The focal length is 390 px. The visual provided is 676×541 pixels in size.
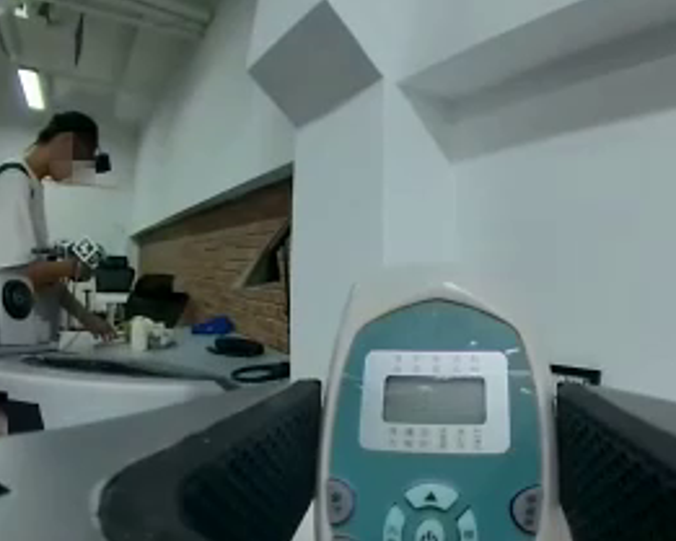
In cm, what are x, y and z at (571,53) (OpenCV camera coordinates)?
(41.9, -39.8, 55.9)

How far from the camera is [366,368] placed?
0.319ft

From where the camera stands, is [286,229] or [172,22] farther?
[172,22]

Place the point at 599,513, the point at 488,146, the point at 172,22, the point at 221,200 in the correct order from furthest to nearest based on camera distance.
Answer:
the point at 172,22 → the point at 221,200 → the point at 488,146 → the point at 599,513

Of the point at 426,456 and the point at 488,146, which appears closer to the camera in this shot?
the point at 426,456

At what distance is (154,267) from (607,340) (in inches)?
156.77

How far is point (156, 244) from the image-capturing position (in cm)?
378.6

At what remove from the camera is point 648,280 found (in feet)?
1.621

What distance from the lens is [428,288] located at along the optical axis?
99 millimetres

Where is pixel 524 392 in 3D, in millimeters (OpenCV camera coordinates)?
(42, 30, 84)

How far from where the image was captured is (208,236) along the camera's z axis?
95.48 inches

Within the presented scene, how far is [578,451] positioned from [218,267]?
2282 mm

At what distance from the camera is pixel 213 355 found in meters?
1.485

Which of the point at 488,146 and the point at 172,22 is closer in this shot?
the point at 488,146

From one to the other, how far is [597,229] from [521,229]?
0.153 m

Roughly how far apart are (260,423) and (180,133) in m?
3.078

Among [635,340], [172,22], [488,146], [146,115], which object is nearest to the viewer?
[635,340]

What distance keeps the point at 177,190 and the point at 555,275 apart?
2571mm

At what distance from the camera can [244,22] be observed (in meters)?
1.820

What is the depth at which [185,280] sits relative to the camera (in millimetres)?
2808

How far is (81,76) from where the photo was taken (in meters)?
3.662

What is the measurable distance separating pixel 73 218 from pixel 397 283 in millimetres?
5785

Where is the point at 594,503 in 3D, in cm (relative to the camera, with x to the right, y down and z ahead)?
(5.1, 5.3, 6.8)
